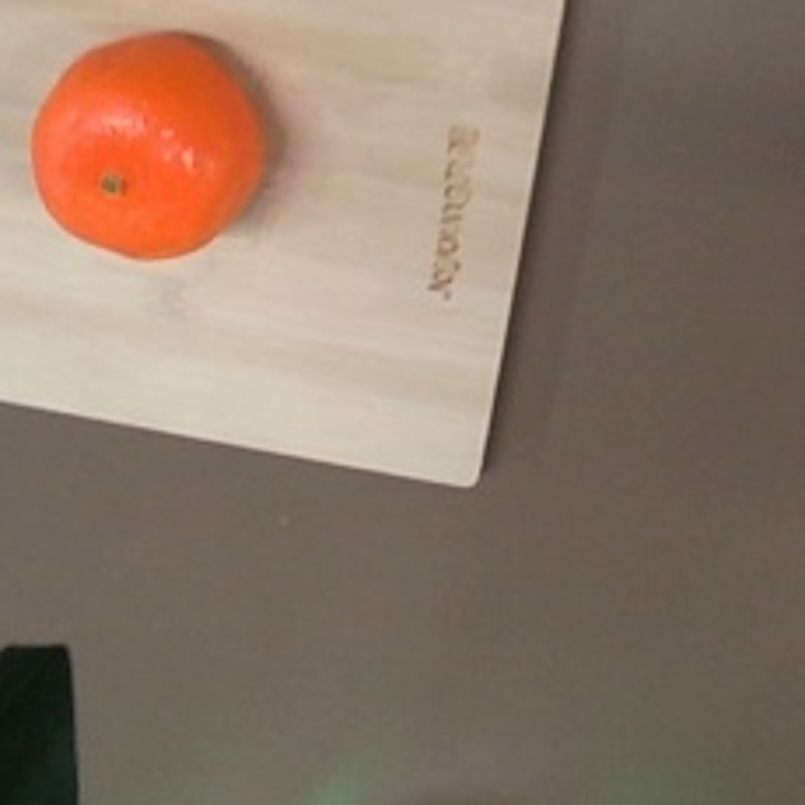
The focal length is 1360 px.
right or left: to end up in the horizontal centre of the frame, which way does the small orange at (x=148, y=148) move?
right
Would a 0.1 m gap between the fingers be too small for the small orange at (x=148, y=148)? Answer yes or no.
no
